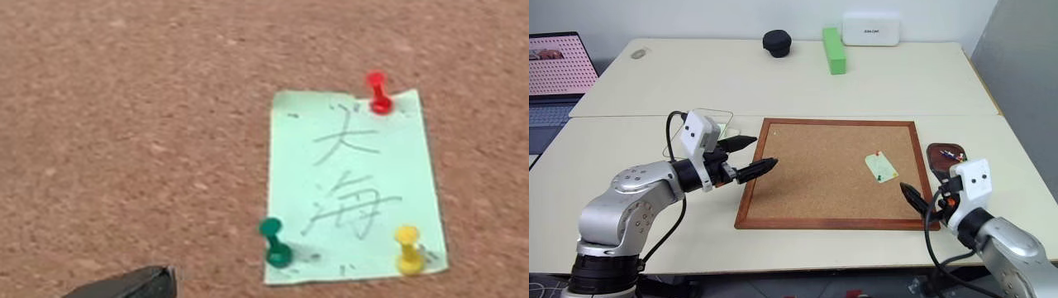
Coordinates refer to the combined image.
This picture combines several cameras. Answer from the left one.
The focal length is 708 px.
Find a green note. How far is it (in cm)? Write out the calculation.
Position in the image: (353, 186)
Opposite edges: (268, 189), (434, 179)
Span in the image = sqrt((434 - 268)^2 + (189 - 179)^2) = 166 px
True span ≈ 5.0 cm
Distance from the camera = focal length * true span / span in the image = 708 * 5.0 / 166 = 21.3 cm
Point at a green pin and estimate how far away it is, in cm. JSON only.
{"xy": [275, 243], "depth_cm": 19.3}
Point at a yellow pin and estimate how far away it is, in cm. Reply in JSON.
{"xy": [406, 250], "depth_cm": 18.3}
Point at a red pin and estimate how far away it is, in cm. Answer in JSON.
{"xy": [379, 92], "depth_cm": 23.1}
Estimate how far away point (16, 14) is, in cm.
30.2
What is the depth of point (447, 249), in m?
0.194
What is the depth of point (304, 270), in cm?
19.2
